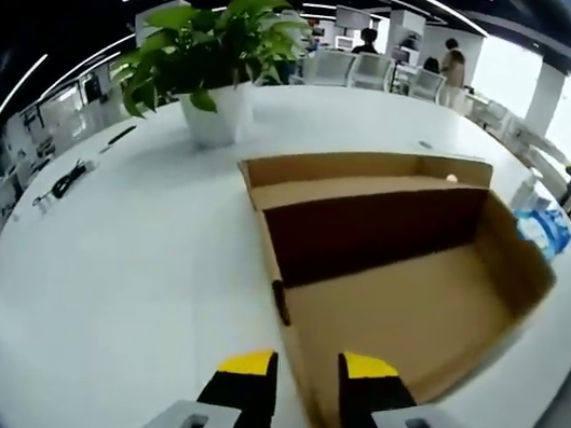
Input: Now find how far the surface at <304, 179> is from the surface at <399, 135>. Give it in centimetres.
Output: 36.2 cm
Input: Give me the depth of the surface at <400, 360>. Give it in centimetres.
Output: 15.2 cm
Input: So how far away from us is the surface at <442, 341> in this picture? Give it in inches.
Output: 6.3 in
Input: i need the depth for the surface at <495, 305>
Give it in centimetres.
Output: 17.5 cm
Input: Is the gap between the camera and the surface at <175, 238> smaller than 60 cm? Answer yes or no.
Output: yes
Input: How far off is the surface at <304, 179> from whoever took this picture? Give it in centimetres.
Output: 32.5 cm
